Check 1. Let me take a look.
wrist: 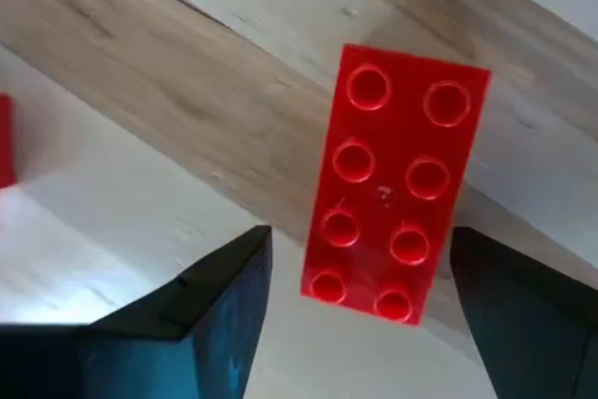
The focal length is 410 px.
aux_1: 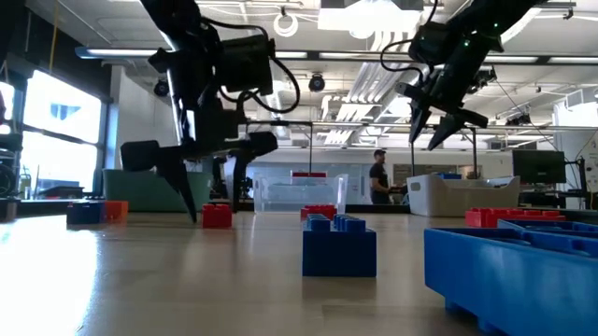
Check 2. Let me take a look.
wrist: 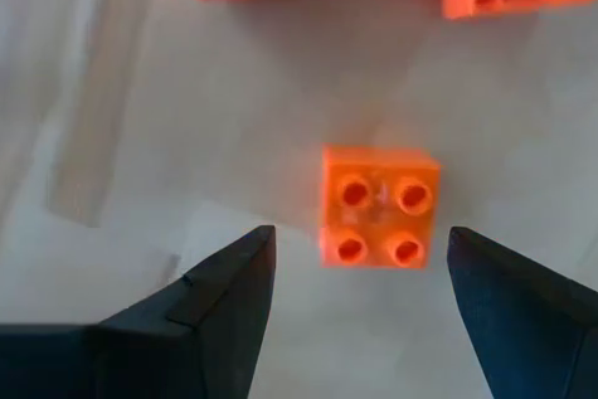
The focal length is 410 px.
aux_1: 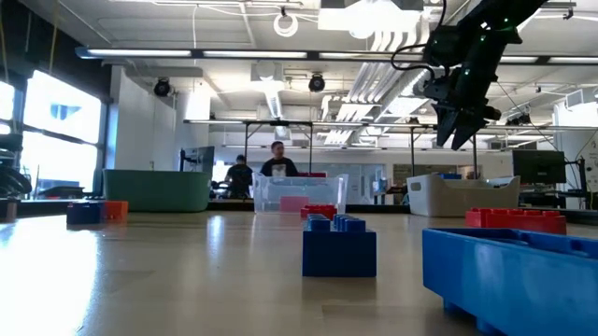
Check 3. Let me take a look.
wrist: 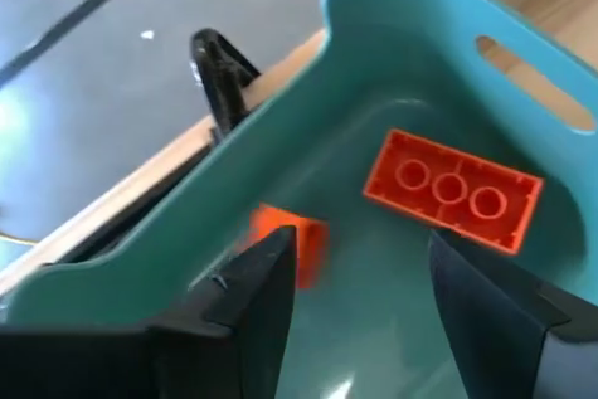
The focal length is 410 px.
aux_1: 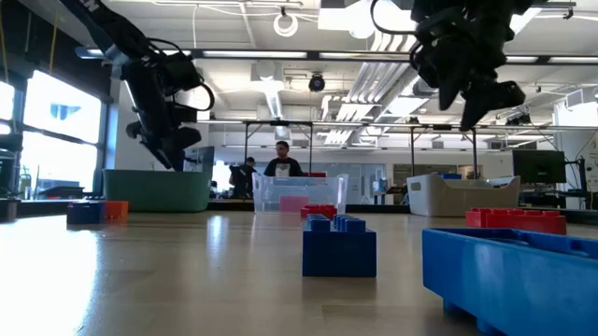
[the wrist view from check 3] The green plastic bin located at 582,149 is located 9 cm from the end effector's fingertips.
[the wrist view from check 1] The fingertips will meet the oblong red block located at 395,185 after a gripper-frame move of 0 cm to the right, 2 cm up and 1 cm back.
